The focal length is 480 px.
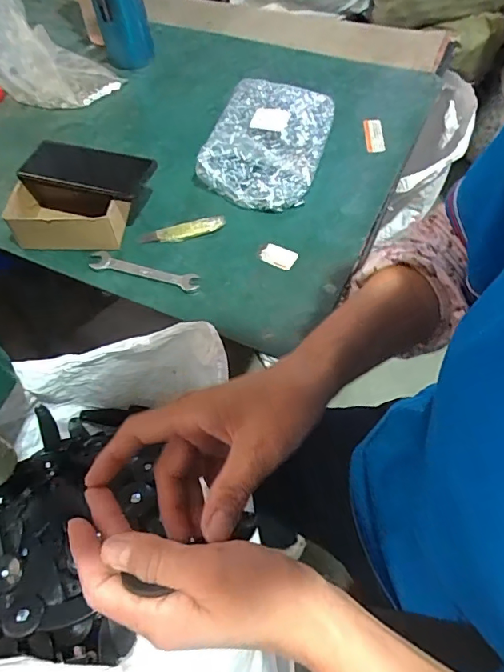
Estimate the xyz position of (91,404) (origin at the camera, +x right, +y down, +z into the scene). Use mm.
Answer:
(-202, 86, 605)

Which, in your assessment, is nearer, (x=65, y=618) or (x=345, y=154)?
(x=65, y=618)

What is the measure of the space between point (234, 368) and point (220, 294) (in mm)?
91

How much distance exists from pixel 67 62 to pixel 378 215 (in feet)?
1.814

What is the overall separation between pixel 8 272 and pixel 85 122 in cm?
26.1

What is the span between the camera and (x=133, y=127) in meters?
0.748

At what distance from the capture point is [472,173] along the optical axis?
0.349 metres

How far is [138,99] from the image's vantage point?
0.801 metres

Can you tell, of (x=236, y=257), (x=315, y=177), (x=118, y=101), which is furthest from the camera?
(x=118, y=101)

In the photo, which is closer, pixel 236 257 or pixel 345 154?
pixel 236 257

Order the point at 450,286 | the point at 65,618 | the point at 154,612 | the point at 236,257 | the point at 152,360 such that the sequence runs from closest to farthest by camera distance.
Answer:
the point at 154,612 < the point at 450,286 < the point at 65,618 < the point at 152,360 < the point at 236,257

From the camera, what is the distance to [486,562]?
27.8 cm

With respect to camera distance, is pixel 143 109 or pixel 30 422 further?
pixel 143 109

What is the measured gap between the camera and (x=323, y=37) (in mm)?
974

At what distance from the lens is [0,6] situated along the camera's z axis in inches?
27.36

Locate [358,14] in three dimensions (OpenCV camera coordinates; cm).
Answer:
(35.9, -108.3, 162.0)

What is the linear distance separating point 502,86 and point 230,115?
3.774 feet

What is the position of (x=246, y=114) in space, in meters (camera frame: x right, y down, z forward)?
(-0.008, -0.323, 0.704)

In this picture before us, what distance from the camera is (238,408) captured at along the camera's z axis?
27.6 centimetres

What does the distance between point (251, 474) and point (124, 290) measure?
1.136 feet

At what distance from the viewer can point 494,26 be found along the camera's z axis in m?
1.292

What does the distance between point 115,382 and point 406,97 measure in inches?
24.61

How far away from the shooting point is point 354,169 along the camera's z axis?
67.9 cm
